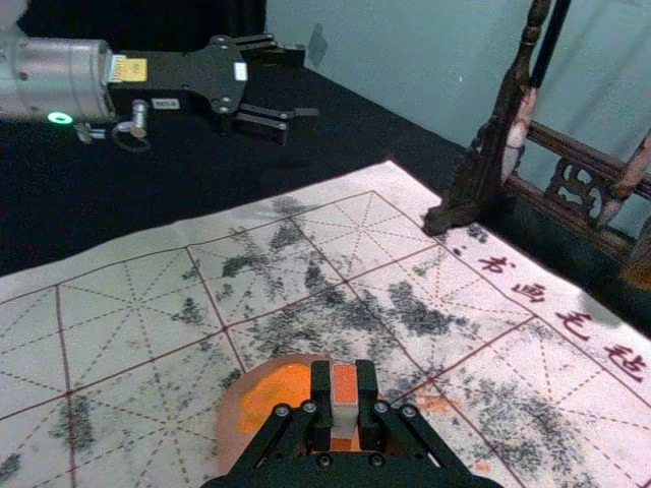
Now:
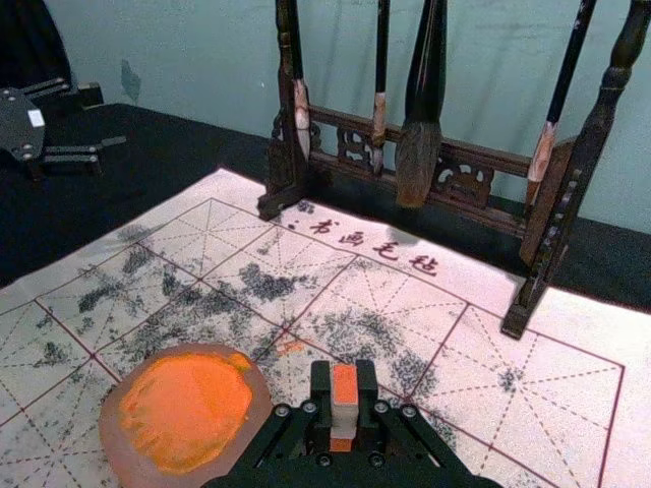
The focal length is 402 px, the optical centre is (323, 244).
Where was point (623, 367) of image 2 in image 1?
out of view
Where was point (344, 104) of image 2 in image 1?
[560, 123]
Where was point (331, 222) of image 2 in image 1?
[505, 261]
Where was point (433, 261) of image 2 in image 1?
[639, 361]
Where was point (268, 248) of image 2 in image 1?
[425, 269]
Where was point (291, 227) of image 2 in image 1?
[456, 252]
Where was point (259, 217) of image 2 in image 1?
[422, 229]
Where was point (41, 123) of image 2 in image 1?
[243, 78]
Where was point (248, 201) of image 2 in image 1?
[413, 207]
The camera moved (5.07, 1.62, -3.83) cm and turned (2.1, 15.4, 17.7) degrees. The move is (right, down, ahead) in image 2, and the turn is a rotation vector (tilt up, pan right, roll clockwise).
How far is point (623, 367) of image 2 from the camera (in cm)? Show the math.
Same point in image 1: out of view, so can't triangulate
Estimated depth ~ 24.9 cm
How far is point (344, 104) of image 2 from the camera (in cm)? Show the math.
Same point in image 1: (560, 123)
Lens distortion: small
Corrected for the turn = (560, 123) rotated by (-2.1, -15.4, -17.7) degrees = (392, 106)
Shift in x = 392 - 344 = 48 px
Pixels from centre = 392 - 323 = 69 px
Depth = (focal length * move right - pixels from centre * move ahead) / shift = (402 * 5.07 - 69 * (-3.83)) / 48 = (2038.14 - (-264.27)) / 48 = 2302.41 / 48 = 48.0 cm
